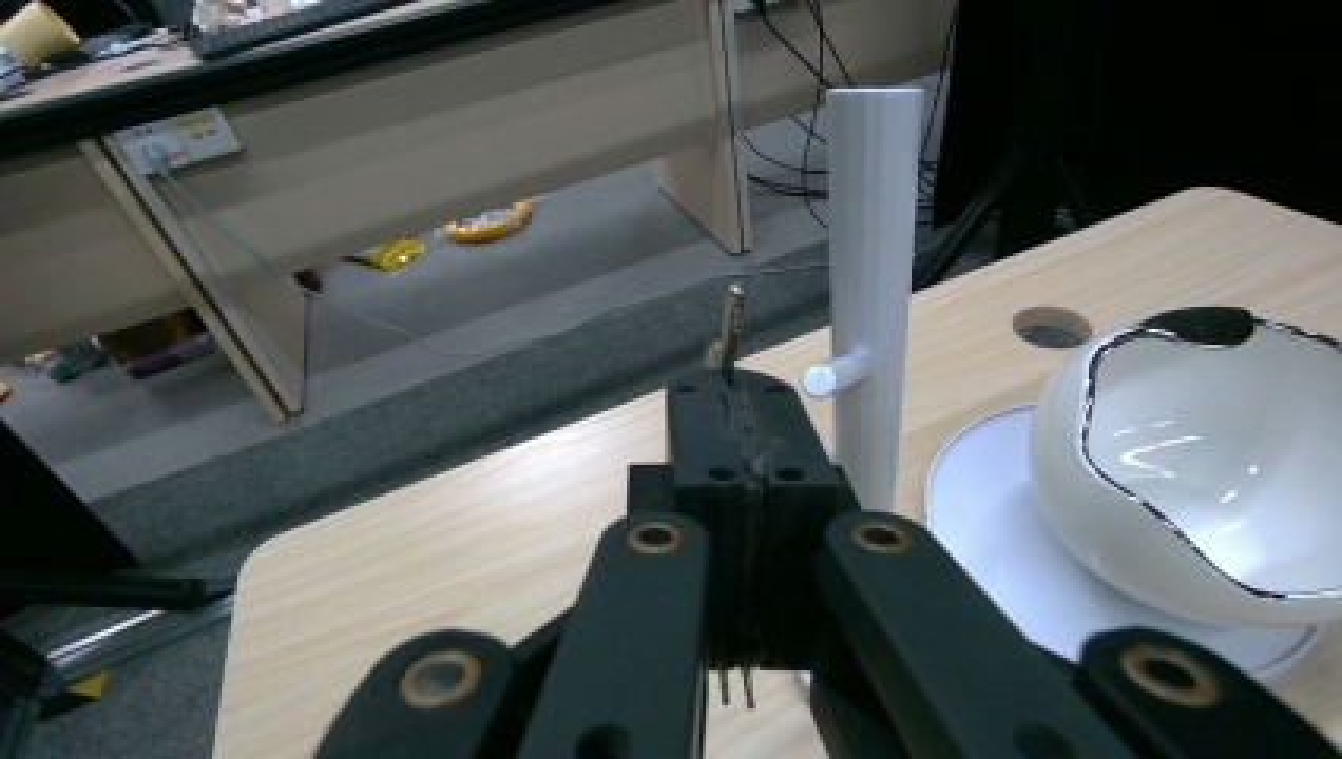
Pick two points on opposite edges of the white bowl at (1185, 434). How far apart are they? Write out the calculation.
True size ≈ 12.2 cm
Edges: (1186, 311), (1186, 615)
Size in pixels = 615 − 311 = 304 px
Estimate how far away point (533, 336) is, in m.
1.638
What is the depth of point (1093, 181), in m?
1.344
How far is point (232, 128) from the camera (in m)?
1.187
